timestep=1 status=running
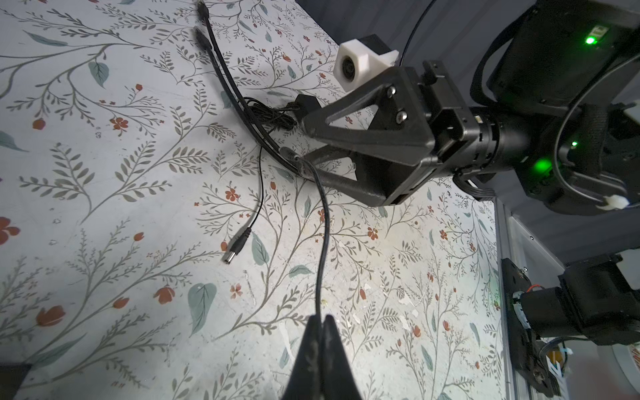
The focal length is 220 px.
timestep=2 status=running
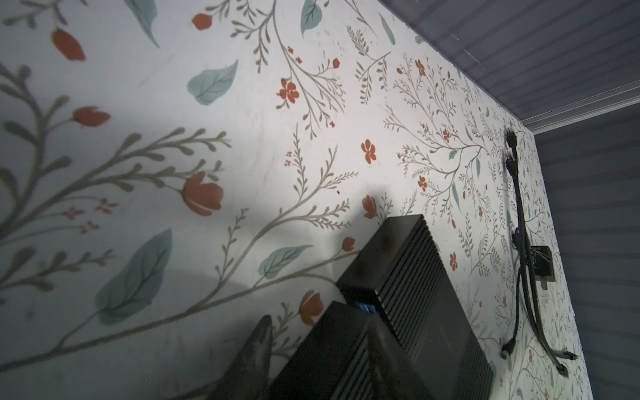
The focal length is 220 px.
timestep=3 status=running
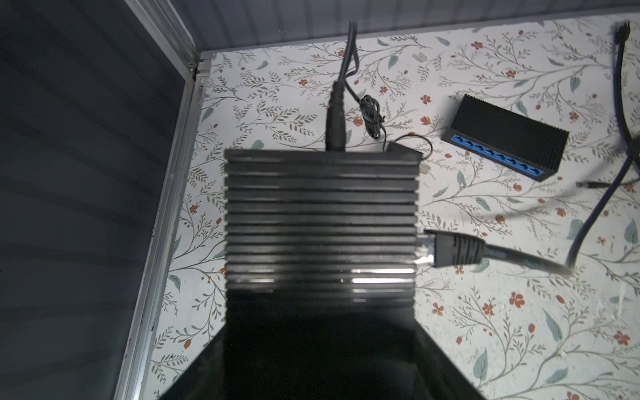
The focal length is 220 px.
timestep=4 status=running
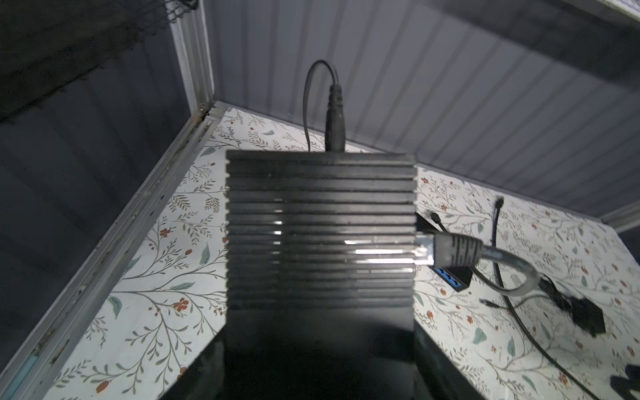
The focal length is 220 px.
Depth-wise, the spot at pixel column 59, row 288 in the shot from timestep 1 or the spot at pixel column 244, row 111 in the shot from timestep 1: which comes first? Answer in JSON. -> {"estimate": "spot at pixel column 59, row 288 in the shot from timestep 1"}
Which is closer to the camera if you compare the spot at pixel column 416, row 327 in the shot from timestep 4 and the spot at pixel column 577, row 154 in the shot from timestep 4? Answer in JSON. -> {"estimate": "spot at pixel column 416, row 327 in the shot from timestep 4"}
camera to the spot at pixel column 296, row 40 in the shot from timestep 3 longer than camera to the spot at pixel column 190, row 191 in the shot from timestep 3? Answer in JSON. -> {"estimate": true}
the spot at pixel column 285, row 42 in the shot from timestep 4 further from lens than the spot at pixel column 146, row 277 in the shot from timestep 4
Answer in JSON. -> {"estimate": true}
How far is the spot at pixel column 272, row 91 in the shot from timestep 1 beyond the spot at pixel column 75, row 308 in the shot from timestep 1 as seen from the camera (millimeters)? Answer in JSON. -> {"estimate_mm": 198}
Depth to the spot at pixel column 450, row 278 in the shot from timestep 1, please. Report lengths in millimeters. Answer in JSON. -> {"estimate_mm": 336}
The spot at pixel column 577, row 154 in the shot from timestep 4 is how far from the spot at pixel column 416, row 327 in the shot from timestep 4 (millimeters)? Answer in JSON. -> {"estimate_mm": 758}
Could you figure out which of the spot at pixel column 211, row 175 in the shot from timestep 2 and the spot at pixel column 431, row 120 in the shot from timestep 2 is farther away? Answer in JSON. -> {"estimate": "spot at pixel column 431, row 120 in the shot from timestep 2"}
